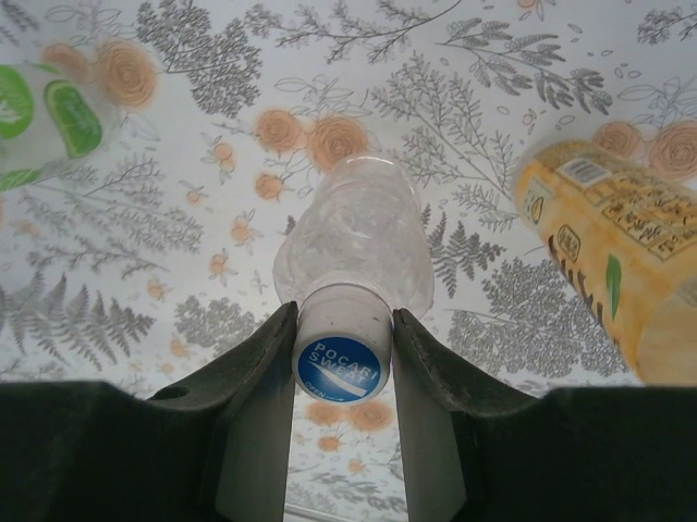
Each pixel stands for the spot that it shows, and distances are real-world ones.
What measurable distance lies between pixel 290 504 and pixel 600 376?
33.0cm

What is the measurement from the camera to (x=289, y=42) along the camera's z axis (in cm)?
26.2

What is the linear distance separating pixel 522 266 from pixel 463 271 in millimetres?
42

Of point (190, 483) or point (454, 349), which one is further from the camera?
point (454, 349)

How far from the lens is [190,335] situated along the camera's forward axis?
1.202 feet

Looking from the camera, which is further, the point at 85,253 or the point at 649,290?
the point at 85,253

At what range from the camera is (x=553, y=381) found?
349 millimetres

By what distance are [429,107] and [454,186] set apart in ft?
0.18

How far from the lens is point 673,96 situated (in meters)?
0.25

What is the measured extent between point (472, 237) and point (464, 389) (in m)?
0.24

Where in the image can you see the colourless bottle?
(354, 234)

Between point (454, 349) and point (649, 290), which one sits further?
point (454, 349)

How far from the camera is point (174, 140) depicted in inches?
11.62

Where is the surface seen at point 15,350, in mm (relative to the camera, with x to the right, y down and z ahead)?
(-312, 85, 395)

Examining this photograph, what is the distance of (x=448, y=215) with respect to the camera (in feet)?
0.98

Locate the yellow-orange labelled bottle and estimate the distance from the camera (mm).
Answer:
(615, 245), 154 mm

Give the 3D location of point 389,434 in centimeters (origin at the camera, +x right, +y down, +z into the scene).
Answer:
(3.6, 16.1, 39.2)

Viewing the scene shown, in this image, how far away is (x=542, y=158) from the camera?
249mm

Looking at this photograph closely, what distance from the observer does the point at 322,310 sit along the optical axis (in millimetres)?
124
